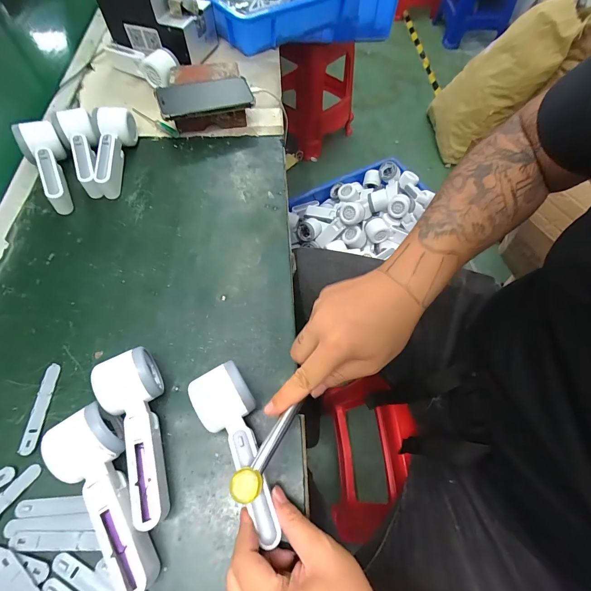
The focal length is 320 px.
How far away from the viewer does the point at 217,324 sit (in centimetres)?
41.2

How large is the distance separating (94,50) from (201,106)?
14.28 inches

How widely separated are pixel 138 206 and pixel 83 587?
1.502 feet

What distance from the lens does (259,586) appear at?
23.1cm

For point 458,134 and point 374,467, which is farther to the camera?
point 458,134

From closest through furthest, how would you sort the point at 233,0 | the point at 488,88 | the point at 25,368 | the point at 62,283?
1. the point at 25,368
2. the point at 62,283
3. the point at 233,0
4. the point at 488,88

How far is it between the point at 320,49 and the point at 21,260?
134.8 cm

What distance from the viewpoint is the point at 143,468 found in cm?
30.0

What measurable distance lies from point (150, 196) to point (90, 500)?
0.412 meters

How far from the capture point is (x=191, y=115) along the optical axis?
0.546 m

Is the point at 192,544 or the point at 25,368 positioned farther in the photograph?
the point at 25,368

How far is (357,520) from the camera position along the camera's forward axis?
30.31 inches

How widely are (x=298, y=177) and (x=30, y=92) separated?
1.334 meters

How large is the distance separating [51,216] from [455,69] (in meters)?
2.684

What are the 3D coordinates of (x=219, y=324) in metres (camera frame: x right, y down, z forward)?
(-0.098, 0.037, 0.412)

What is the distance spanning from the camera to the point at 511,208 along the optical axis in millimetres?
312

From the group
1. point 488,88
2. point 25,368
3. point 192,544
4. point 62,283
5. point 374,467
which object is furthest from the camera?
point 488,88

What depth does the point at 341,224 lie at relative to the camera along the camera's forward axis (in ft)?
2.866

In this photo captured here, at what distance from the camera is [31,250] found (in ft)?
1.473

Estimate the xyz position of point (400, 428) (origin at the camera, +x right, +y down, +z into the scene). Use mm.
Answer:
(185, 234, 562)

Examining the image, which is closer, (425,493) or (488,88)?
(425,493)

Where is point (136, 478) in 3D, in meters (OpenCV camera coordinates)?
(-0.147, 0.170, 0.295)

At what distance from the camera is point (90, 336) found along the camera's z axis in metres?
0.399
